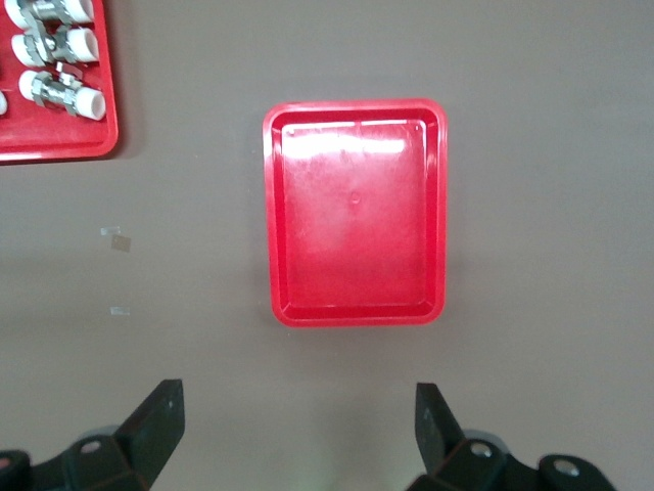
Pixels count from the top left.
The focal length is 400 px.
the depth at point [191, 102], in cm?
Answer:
Roughly 59.1 cm
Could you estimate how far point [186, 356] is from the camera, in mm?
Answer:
Roughly 652 mm
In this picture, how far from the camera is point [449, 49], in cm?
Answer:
Roughly 57.6 cm
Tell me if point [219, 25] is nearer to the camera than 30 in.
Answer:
Yes
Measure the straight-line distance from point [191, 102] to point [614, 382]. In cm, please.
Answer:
Roughly 81.1 cm
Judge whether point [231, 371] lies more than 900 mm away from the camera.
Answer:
No
